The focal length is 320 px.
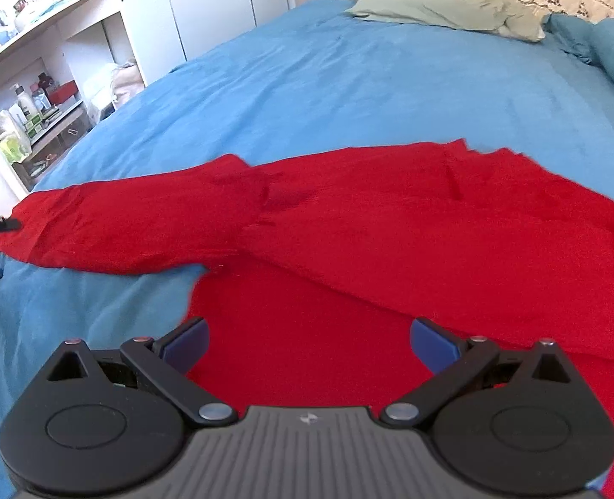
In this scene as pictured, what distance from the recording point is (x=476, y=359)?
0.245 feet

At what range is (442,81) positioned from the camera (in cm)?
44.5

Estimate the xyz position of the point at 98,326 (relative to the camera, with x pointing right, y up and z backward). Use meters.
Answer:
(-0.177, -0.065, -0.221)

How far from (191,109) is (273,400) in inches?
17.50

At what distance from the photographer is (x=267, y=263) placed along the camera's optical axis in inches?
9.53

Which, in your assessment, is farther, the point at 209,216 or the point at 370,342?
the point at 209,216

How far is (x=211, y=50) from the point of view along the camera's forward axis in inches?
25.88

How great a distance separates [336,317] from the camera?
20.5cm

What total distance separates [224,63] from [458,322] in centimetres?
65.5

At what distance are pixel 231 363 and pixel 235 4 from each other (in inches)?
48.08

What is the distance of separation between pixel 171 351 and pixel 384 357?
133mm

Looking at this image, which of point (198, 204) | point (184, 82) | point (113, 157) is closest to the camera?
point (198, 204)

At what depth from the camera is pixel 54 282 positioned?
25.7cm

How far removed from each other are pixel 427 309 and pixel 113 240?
0.949 ft

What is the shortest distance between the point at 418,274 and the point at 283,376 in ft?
0.386

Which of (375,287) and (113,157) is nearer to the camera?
(375,287)

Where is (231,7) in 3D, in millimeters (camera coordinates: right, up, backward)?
(-274, 878, -882)

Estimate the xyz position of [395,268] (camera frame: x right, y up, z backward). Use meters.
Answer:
(0.064, -0.014, -0.224)

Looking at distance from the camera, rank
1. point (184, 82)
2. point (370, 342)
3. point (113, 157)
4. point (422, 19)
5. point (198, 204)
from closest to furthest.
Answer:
point (370, 342) < point (198, 204) < point (113, 157) < point (184, 82) < point (422, 19)

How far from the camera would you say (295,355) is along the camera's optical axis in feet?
0.626

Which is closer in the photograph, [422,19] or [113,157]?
[113,157]

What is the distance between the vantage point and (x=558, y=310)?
18.1 centimetres

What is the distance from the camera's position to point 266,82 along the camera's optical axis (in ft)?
1.585
